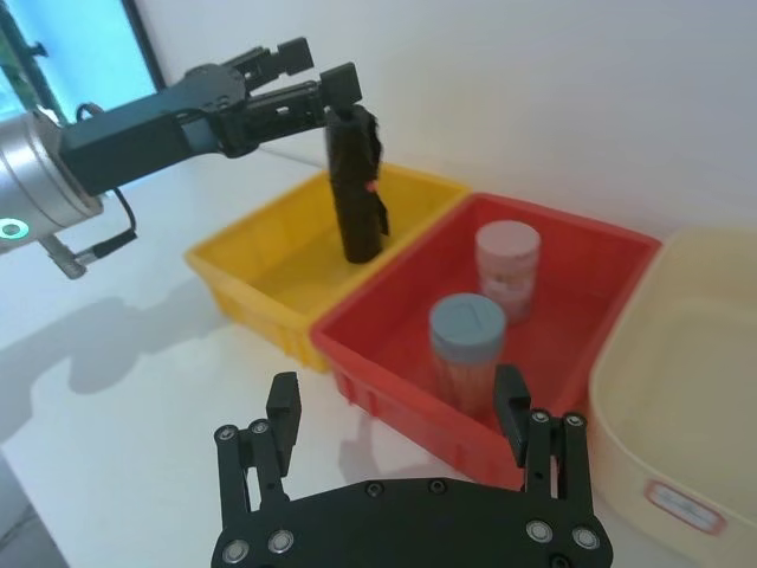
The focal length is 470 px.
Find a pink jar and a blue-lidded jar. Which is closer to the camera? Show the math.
Pink jar: pixel (505, 243), depth ≈ 36.7 cm
Blue-lidded jar: pixel (468, 324), depth ≈ 30.3 cm
Comparison: 30.3 < 36.7
Answer: blue-lidded jar
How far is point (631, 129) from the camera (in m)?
0.41
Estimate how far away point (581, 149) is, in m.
0.45
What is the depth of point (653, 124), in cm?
39.6
